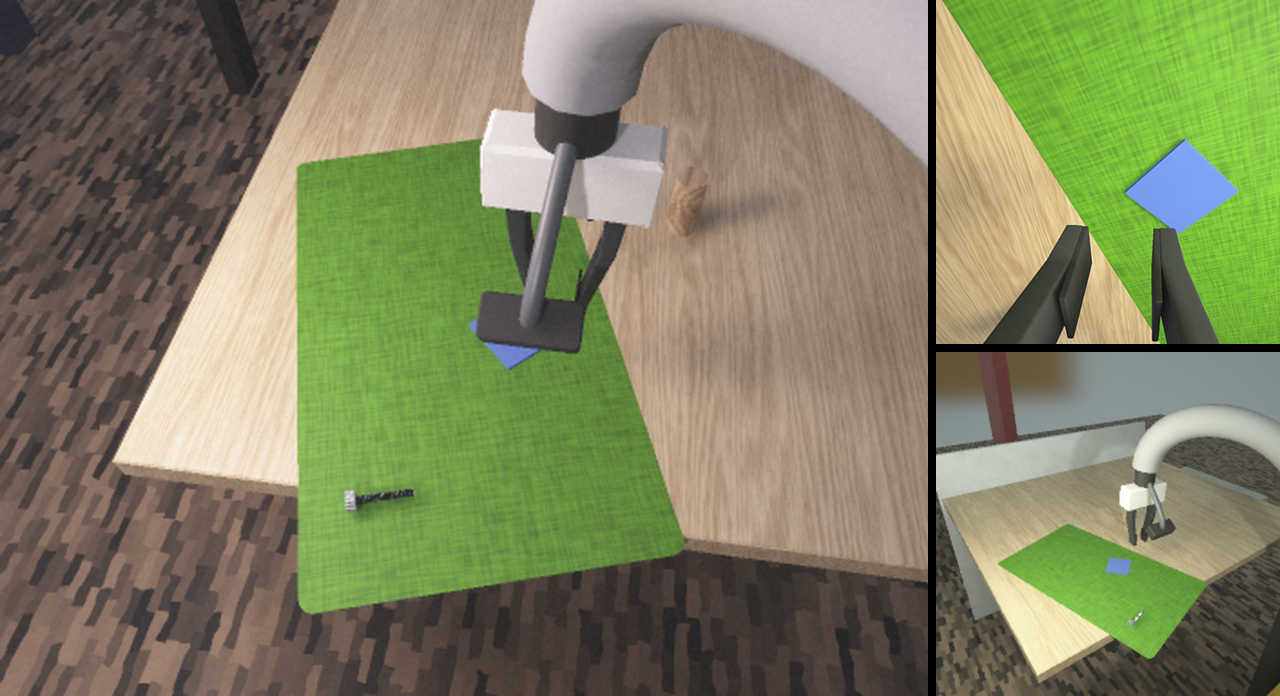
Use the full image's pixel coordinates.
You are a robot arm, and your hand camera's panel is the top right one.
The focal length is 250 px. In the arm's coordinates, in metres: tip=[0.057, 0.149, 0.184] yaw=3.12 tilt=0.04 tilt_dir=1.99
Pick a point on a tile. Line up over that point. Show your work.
Tile: at (1181, 187)
Going straight down, the gripper lands at: (1131, 152)
Error right in the image ≈ 0.042 m
Error up in the image ≈ -0.029 m
Image right, in the arm's axes = (cos(yaw), sin(yaw)) = (cos(3.12), sin(3.12)) = (-1.000, 0.022)
Image up, in the arm's axes = (-sin(yaw), cos(yaw)) = (-0.022, -1.000)
Move = error right × image right + error up × image up = 0.042 × (-1.000, 0.022) + (-0.029) × (-0.022, -1.000) = (-0.041, 0.030) m
New position = tip + move = (0.057, 0.149) + (-0.041, 0.030) = (0.016, 0.179) m
Length of the move = √((-0.041)² + 0.030²) = 0.051 m
Lined up to begin with (within 0.02 m)? 0.051 ≥ 0.02, so no
